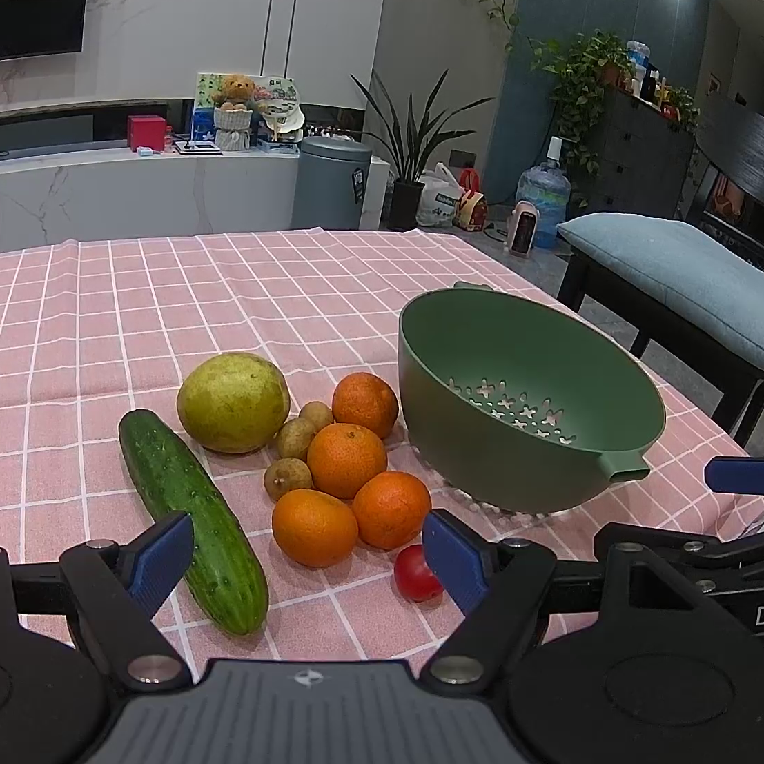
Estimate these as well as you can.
What does the big yellow-green fruit seen at column 233, row 402 measure across in millimeters? The big yellow-green fruit seen at column 233, row 402 is approximately 69 millimetres in width.
What's the z-distance of the big yellow-green fruit seen at column 233, row 402 from the camera in millimeters? From the viewpoint of this photo, the big yellow-green fruit seen at column 233, row 402 is 293 millimetres away.
